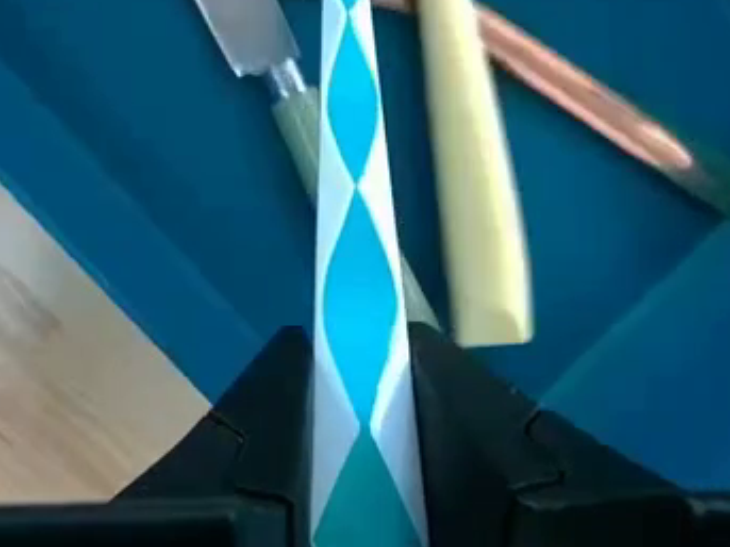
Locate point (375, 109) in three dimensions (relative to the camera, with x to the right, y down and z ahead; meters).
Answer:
(0.001, -0.027, 0.115)

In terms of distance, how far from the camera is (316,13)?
18.1 cm

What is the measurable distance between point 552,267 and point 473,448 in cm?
14.2

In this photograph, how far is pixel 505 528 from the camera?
0.066 m

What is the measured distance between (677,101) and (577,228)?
0.158ft

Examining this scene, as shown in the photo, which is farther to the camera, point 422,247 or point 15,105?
point 422,247

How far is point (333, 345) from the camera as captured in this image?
9.3cm

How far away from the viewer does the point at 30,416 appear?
0.178 meters

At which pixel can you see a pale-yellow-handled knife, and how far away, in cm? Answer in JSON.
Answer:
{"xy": [469, 164], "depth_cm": 18.2}

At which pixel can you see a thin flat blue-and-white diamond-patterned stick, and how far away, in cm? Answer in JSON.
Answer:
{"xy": [352, 120], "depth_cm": 11.4}

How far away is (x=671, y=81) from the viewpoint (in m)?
0.209

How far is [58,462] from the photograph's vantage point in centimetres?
18.1

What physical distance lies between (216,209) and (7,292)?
5.8cm

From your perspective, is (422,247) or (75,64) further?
(422,247)

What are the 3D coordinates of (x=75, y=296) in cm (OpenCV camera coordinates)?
(-7.7, 0.6, 17.8)

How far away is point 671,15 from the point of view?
20.6 centimetres

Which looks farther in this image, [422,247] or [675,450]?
[422,247]

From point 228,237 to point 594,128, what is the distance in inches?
4.22

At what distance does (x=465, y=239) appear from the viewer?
0.598 ft
